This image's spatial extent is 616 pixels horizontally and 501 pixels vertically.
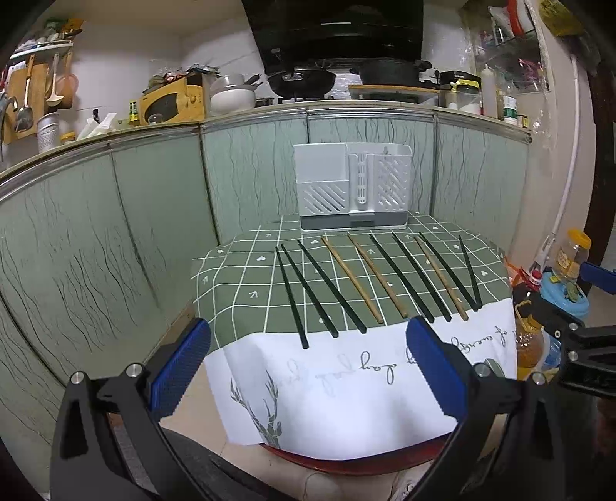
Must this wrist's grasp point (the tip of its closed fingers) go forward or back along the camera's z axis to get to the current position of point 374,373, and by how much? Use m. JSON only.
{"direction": "forward", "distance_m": 0.073}

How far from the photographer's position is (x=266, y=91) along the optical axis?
112.3cm

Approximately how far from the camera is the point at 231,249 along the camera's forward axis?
44.9cm

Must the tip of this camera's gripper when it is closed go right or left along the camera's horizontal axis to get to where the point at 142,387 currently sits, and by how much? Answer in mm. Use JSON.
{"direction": "left", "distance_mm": 56}

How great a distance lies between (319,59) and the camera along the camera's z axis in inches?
38.76

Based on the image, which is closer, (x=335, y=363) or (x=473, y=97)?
(x=335, y=363)

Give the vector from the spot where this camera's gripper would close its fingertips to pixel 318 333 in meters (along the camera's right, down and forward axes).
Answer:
(0.012, 0.055, 0.129)

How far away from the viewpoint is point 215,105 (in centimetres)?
74.5

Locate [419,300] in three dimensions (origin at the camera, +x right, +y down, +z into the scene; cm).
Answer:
(15.2, 6.2, 29.2)

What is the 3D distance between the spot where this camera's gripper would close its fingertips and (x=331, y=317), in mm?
160

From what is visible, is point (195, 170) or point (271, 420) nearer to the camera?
point (271, 420)

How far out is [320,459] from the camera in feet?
0.51

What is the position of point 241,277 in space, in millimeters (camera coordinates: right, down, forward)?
(-105, 36, 365)

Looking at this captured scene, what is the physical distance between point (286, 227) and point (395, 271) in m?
0.27

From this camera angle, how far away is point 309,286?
337 millimetres

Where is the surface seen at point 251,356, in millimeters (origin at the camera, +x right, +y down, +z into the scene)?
(-65, 117, 251)

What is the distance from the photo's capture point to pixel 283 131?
30.00 inches

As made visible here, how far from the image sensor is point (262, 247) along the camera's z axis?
0.45 meters

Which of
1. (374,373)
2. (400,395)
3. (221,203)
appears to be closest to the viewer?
(400,395)

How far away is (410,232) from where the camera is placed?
486 millimetres

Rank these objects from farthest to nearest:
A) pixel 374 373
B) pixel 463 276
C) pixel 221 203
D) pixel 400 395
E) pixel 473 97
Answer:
pixel 221 203 → pixel 473 97 → pixel 463 276 → pixel 374 373 → pixel 400 395

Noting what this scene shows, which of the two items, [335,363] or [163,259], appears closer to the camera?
[335,363]

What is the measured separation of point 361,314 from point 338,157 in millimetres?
308

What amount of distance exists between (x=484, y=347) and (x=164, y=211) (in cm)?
89.2

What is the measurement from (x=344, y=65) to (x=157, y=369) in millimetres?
1476

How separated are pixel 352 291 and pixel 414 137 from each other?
2.125ft

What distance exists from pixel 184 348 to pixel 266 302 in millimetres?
231
